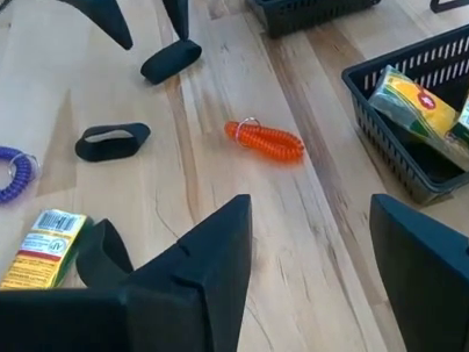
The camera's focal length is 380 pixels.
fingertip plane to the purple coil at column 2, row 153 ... 19 centimeters
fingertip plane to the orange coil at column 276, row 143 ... 18 centimeters
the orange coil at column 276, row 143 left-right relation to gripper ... Left
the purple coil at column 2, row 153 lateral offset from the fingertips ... Left 24 centimeters
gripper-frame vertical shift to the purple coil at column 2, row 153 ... Down 6 centimeters
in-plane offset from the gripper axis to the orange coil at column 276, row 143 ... Left 2 centimeters, down 5 centimeters
